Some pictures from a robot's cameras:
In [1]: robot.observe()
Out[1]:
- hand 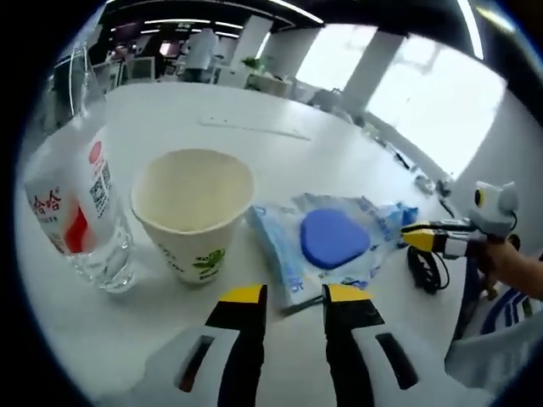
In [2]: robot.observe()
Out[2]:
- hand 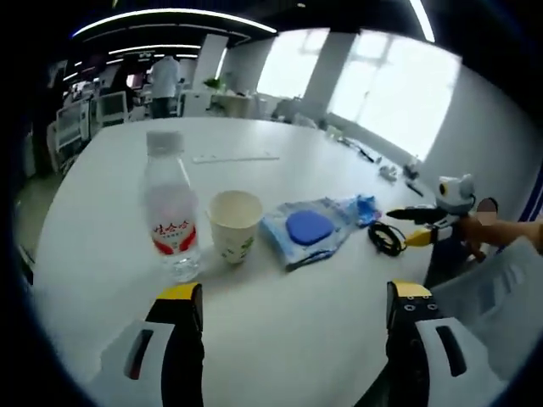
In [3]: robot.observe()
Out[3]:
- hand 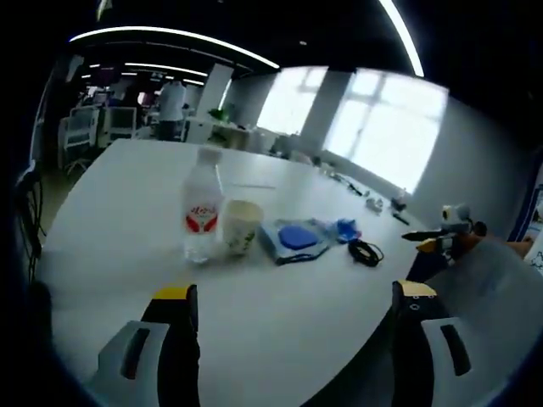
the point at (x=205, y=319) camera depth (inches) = 7
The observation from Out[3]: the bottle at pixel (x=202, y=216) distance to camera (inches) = 9
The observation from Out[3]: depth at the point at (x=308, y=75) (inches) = 125
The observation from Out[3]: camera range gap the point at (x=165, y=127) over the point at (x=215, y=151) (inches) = 72
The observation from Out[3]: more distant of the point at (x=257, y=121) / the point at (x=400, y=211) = point at (x=257, y=121)
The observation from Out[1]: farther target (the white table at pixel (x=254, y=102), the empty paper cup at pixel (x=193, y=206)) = white table
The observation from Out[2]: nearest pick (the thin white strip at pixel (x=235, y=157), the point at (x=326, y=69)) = thin white strip at pixel (x=235, y=157)
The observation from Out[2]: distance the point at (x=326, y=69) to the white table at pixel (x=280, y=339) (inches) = 138
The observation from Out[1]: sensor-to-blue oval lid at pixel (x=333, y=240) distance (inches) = 8
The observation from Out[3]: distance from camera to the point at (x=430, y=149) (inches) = 71
